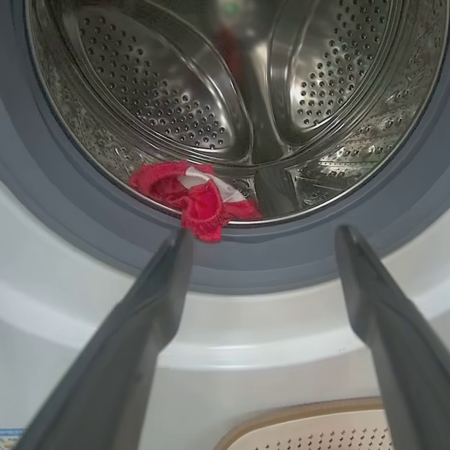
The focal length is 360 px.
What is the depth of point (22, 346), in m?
0.281
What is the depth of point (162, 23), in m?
0.500
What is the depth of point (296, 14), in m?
0.496
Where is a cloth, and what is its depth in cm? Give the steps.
Position in the image: (180, 184)
Edge pixels: (181, 214), (213, 173)
Apparent size = sqrt((213 - 181)^2 + (214 - 173)^2) = 52 px
Physical size: about 5.0 cm
Distance from the camera = focal length * physical size / apparent size = 360 * 5.0 / 52 = 34.6 cm
